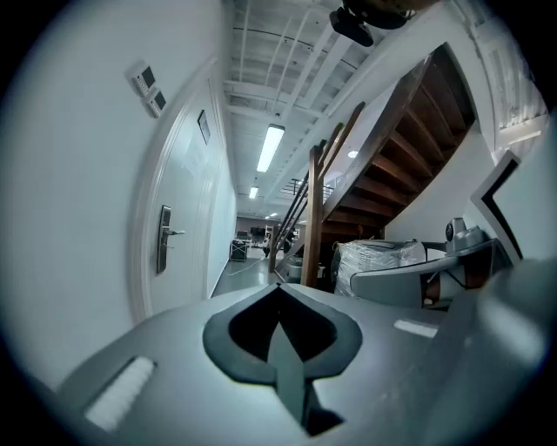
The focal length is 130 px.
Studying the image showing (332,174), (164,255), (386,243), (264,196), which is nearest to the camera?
(164,255)

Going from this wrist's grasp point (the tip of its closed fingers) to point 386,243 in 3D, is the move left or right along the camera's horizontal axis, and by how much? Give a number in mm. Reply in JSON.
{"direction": "right", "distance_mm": 757}

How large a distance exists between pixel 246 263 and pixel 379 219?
11.201 ft

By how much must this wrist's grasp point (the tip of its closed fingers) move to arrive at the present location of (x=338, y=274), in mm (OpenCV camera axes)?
(534, 442, 957)

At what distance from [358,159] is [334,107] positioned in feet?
1.951

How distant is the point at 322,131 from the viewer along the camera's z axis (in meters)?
1.367

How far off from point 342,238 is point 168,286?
198.1 cm

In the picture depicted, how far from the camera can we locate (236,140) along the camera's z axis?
1970mm

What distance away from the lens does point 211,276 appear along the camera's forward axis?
1655 millimetres

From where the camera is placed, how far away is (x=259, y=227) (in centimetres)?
397.0

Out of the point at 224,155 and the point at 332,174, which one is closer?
the point at 224,155

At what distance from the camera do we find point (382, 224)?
1.723 m

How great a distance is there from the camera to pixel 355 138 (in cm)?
170.5

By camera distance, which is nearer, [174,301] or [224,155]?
[174,301]

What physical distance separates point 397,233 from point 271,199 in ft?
9.983

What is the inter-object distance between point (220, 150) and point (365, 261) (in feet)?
5.798

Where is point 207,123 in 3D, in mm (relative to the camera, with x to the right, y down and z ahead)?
(-536, -731, 795)

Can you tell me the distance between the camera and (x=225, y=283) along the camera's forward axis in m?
2.196

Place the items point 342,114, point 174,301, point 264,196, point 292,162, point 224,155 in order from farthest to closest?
point 264,196
point 292,162
point 224,155
point 342,114
point 174,301

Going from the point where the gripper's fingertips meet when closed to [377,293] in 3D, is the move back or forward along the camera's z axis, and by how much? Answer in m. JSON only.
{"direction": "back", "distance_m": 0.032}

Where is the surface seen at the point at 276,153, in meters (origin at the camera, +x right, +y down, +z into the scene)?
(-0.038, -1.231, 2.308)

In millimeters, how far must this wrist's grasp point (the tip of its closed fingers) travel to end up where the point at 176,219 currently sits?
805

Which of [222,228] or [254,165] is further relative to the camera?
[254,165]

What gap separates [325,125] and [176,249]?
71.31 inches

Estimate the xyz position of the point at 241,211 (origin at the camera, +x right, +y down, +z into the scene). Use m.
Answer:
(-1.113, -0.253, 3.887)

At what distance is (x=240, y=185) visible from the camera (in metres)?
3.924

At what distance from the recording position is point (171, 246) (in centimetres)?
61.6
